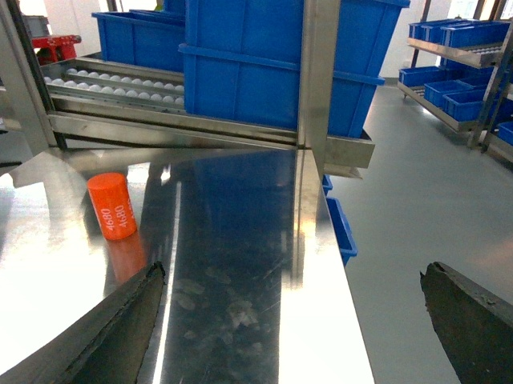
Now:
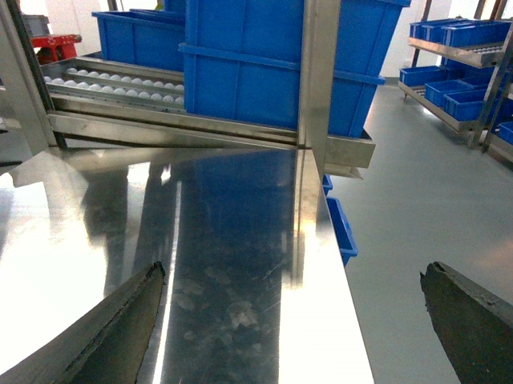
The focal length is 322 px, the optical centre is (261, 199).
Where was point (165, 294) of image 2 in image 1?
[165, 293]
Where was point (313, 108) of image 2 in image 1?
[312, 108]
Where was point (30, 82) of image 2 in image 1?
[30, 83]
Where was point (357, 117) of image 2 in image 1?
[357, 117]
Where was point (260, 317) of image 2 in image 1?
[261, 316]
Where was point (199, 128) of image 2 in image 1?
[199, 128]
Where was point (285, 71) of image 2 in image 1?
[285, 72]
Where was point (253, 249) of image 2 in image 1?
[253, 249]
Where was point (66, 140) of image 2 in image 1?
[67, 140]
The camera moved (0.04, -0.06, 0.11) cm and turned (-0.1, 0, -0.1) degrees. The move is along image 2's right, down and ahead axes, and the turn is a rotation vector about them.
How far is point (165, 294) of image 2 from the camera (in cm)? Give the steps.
Same point in image 1: (165, 293)
Lens distortion: small
With the camera's turn undone = (165, 293) rotated by (0.1, 0, 0.1) degrees = (165, 292)
Shift in y = 292 − 294 = -2 px, too small to triangulate
Estimated depth ≈ 36.4 cm
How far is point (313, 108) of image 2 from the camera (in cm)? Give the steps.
Same point in image 1: (312, 108)
Lens distortion: small
With the camera's turn undone = (312, 108) rotated by (0.1, 0, 0.1) degrees = (312, 107)
Shift in x = 312 − 313 = -1 px, too small to triangulate
Estimated depth ≈ 69.1 cm
